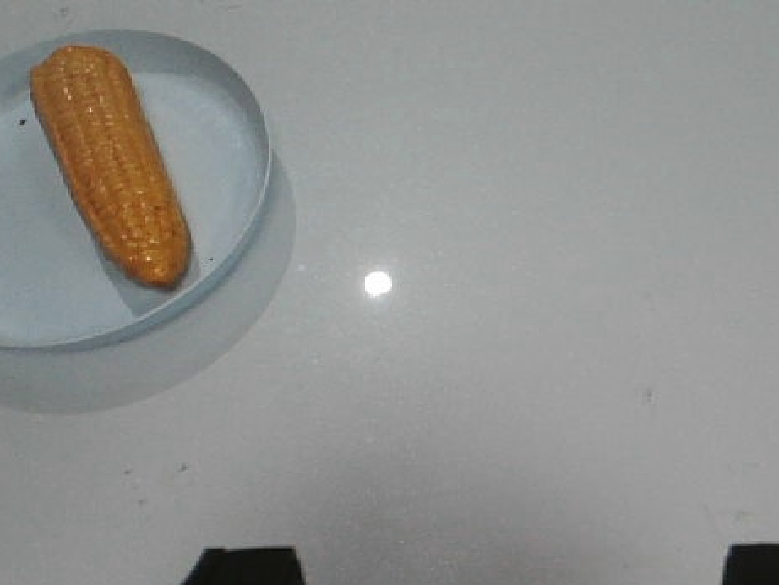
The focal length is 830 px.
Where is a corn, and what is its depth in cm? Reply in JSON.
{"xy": [83, 92], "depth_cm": 38.6}
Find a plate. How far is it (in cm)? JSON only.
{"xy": [38, 286], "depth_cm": 39.3}
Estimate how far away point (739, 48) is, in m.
0.45
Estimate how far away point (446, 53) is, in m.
0.45
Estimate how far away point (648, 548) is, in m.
0.34
